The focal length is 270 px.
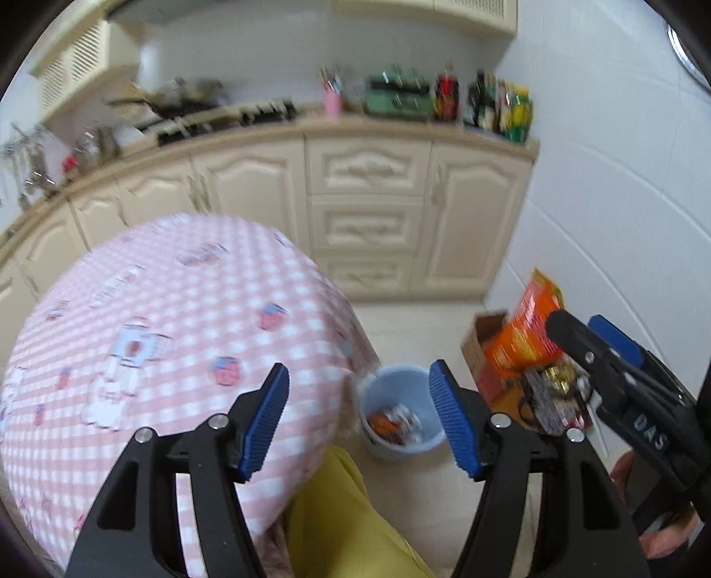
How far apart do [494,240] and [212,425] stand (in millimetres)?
1155

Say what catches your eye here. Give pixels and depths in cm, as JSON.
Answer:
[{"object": "orange bag", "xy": [520, 338], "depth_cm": 80.1}, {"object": "light blue trash bin", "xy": [402, 411], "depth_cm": 80.9}, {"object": "cluttered counter", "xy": [400, 107], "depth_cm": 75.5}, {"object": "yellow-clad leg", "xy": [347, 511], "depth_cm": 26.3}, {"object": "pink checked cloth", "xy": [169, 338], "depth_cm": 21.4}]

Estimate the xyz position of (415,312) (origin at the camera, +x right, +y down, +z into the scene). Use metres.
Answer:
(0.261, 0.070, 1.220)

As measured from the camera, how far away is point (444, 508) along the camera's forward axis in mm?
617

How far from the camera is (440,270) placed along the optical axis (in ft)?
3.653

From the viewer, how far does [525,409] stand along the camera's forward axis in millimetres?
569

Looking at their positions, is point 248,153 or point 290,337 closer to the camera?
point 290,337

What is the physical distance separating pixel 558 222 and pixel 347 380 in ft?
2.908

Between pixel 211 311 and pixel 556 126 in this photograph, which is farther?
pixel 556 126

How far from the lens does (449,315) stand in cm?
121.8

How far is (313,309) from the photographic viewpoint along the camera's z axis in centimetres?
24.8

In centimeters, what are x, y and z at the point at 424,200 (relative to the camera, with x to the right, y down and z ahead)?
(22.9, -33.5, 88.9)

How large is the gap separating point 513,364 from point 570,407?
0.275 m

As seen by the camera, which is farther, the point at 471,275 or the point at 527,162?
the point at 471,275

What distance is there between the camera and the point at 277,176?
0.801 m

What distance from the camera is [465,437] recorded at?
0.240 feet

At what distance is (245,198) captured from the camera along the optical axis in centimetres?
84.3

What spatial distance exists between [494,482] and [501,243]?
1157 millimetres
